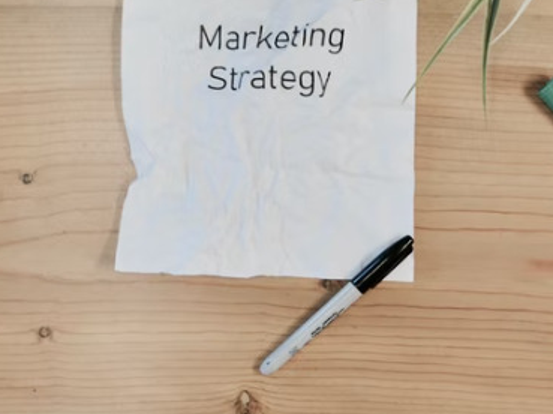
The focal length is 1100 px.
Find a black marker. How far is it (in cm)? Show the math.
Pixel: (339, 303)
Endpoints: (261, 372), (411, 239)
Apparent span = √((411 - 261)² + (372 - 239)²) = 200 px
Real span ≈ 13.7 cm
Distance from the camera = focal length × real span / apparent span = 1100 × 13.7 / 200 = 75.3 cm
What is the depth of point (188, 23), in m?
0.773
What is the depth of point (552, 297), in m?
0.762
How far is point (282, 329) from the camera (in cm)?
76.3
